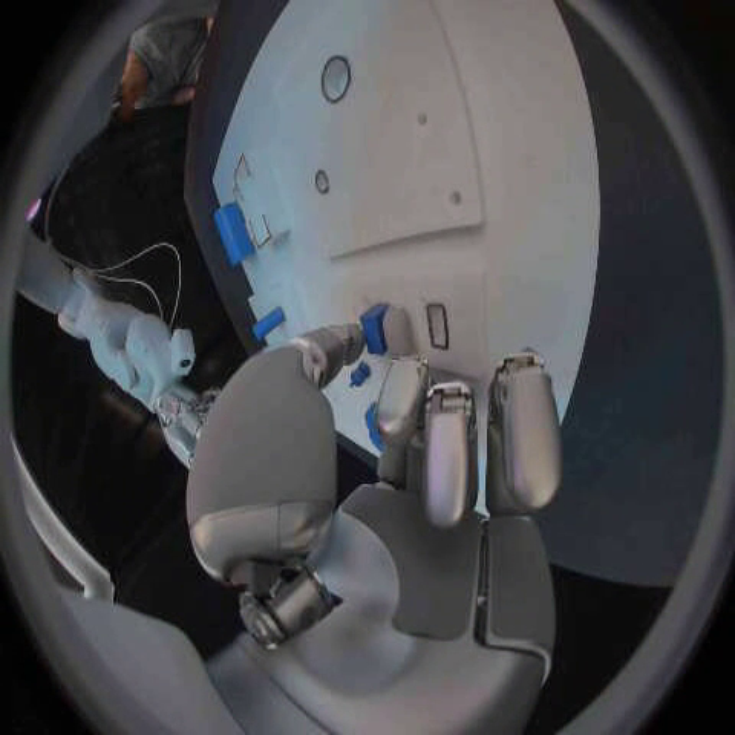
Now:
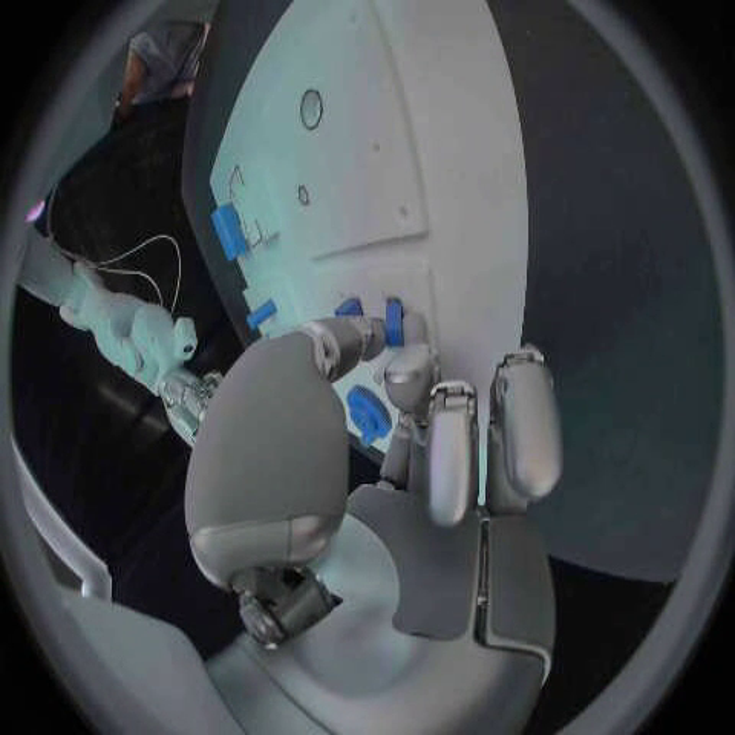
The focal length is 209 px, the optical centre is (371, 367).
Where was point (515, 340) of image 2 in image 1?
[576, 353]
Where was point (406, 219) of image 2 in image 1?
[459, 207]
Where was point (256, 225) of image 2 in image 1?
[264, 223]
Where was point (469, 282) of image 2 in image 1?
[529, 286]
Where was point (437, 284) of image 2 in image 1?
[490, 287]
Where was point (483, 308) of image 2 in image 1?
[542, 317]
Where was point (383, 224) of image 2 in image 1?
[428, 212]
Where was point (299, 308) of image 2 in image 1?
[311, 316]
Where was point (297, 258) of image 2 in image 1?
[312, 258]
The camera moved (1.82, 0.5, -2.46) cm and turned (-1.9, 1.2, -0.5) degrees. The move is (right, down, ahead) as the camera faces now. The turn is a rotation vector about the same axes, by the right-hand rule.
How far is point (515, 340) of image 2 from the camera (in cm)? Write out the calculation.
Match in image 1: (576, 353)
Lens distortion: too large to triangulate
Depth by eye: about 9.9 cm
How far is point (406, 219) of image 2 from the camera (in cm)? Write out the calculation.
Match in image 1: (459, 207)
Lens distortion: too large to triangulate
Depth by eye: about 9.8 cm
